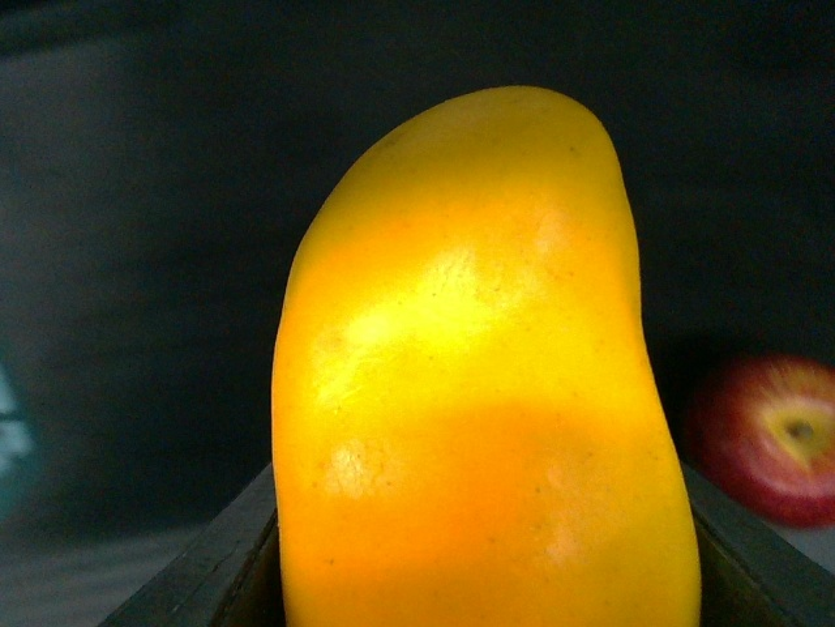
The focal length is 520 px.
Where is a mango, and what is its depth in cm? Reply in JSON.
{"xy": [471, 378], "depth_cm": 6.3}
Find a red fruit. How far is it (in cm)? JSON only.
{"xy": [769, 436], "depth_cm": 20.9}
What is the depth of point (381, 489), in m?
0.061
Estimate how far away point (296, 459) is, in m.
0.066
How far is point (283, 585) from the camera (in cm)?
7.0
